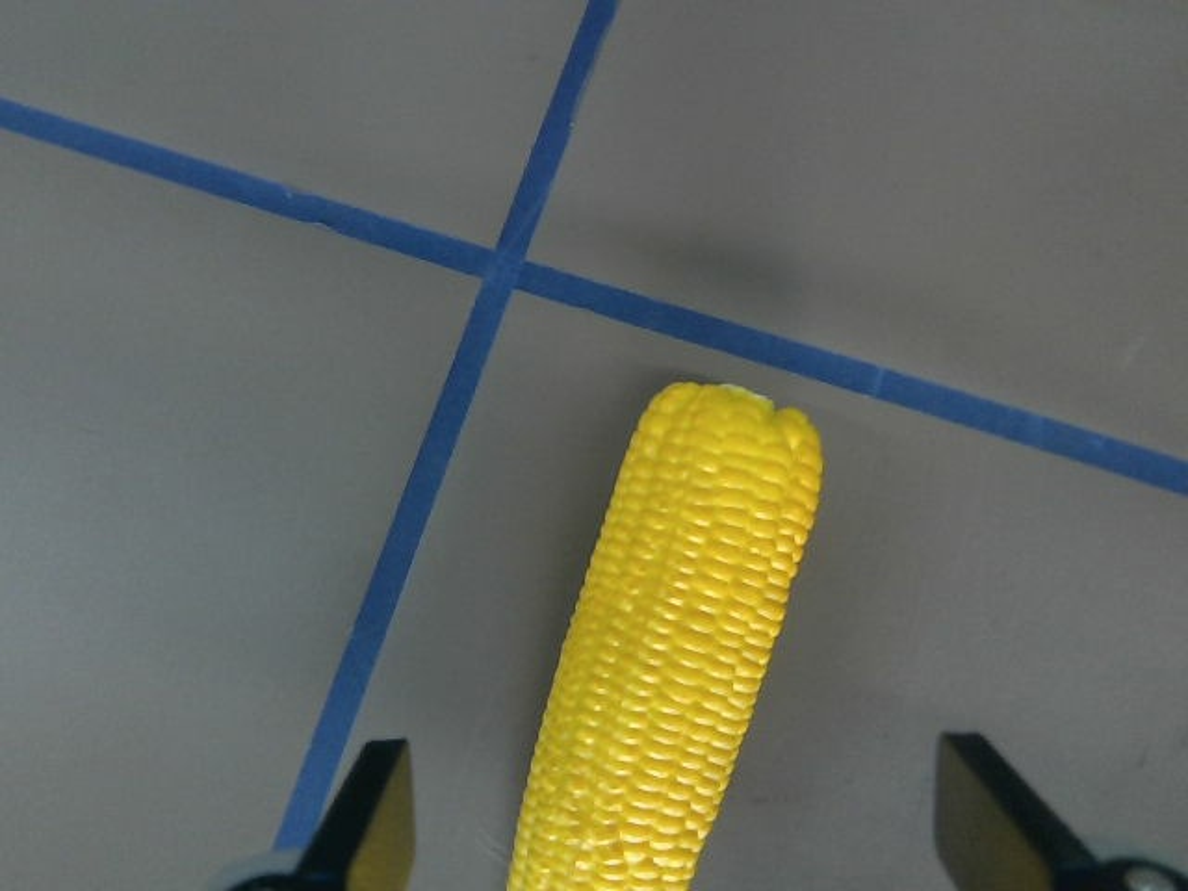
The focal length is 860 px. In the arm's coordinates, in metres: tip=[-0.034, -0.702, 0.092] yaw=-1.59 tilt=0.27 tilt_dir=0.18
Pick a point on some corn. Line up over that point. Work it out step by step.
Corn: at (678, 617)
Spot straight below the gripper: (662, 725)
Offset right in the image ≈ 0.005 m
Offset up in the image ≈ 0.024 m
Image right, in the arm's axes = (cos(yaw), sin(yaw)) = (cos(-1.59), sin(-1.59)) = (-0.019, -1.000)
Image up, in the arm's axes = (-sin(yaw), cos(yaw)) = (1.000, -0.019)
Move = offset right × image right + offset up × image up = 0.005 × (-0.019, -1.000) + 0.024 × (1.000, -0.019) = (0.024, -0.005) m
New position = tip + move = (-0.034, -0.702) + (0.024, -0.005) = (-0.010, -0.707) m
Length of the move = √(0.024² + (-0.005)²) = 0.025 m
Already lined up (within 0.02 m)? 0.025 ≥ 0.02, so no
